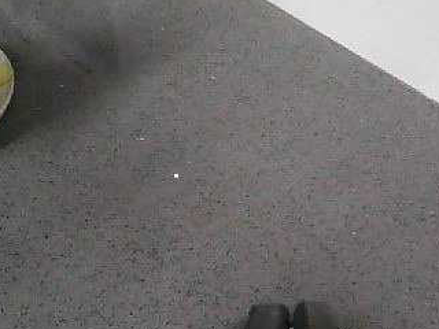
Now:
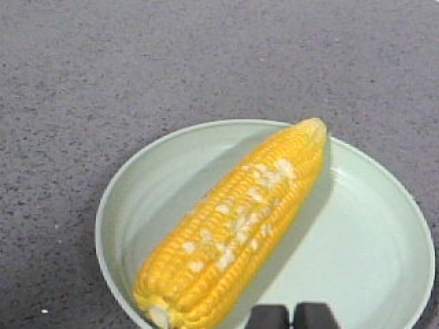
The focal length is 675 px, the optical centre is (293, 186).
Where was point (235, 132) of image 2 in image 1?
out of view
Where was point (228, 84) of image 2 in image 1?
[317, 262]
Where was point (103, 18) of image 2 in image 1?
[218, 174]
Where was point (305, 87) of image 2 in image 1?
[389, 271]
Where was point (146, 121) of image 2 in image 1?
[235, 301]
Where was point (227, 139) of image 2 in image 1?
out of view
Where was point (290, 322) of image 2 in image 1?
on the gripper
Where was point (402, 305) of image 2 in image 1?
out of view
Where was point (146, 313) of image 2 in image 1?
out of view
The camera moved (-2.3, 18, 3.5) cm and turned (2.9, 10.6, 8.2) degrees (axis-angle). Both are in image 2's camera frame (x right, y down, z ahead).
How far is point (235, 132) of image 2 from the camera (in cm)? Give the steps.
In image 1: out of view, so can't triangulate
Depth by eye: about 46.4 cm
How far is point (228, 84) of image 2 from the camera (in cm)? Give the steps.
In image 1: (317, 262)
Lens distortion: small
Without the rotation = (317, 262) rotated by (-2.9, -10.6, -8.2) degrees = (205, 302)
Parallax in y = 302 - 84 = 218 px
Pixels from centre = 302 - 186 = 116 px
Depth = (focal length * move down - pixels from centre * move ahead) / parallax = (675 * 18 - 116 * 3.5) / 218 = (12150 - 406) / 218 = 11744 / 218 = 53.9 cm
